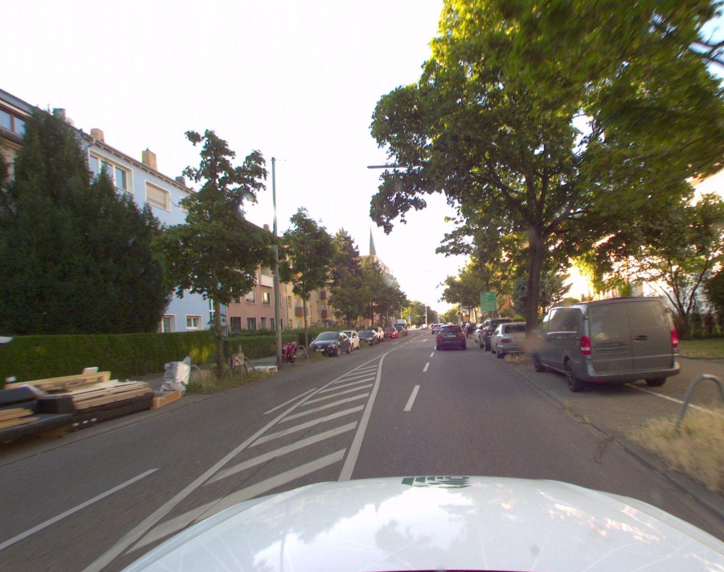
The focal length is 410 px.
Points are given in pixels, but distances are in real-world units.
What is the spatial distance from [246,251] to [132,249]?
6.95m

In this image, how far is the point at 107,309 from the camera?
57.1 feet

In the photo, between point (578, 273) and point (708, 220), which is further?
point (578, 273)

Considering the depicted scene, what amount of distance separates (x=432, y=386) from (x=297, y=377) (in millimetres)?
6249

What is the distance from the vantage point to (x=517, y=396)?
25.3ft

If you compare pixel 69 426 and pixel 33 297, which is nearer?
pixel 69 426

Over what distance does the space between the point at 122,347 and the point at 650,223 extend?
57.4 feet

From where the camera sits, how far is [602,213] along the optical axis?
18.0 ft

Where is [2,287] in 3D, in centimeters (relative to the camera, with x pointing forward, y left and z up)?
(1623, 1183, -14)

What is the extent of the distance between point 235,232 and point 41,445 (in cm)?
797

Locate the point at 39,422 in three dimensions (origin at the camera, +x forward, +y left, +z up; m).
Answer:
(7.38, 5.02, -2.18)

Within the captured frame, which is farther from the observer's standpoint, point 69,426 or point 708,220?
point 708,220

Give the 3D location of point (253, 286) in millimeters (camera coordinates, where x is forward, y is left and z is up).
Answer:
(15122, 3566, -66)

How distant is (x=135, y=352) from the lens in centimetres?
1663

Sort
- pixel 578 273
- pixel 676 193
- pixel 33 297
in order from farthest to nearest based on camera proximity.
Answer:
pixel 578 273 → pixel 33 297 → pixel 676 193

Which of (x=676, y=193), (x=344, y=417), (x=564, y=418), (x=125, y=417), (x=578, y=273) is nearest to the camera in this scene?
(x=676, y=193)

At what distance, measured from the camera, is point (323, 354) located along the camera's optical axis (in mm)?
23499

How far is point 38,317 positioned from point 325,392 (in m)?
11.9

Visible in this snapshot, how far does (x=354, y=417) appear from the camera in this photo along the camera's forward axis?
703cm

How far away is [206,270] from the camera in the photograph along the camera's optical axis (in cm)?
1410

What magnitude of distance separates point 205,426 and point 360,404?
2687 millimetres

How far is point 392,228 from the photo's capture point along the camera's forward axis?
576 inches

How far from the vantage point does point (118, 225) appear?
1852 centimetres
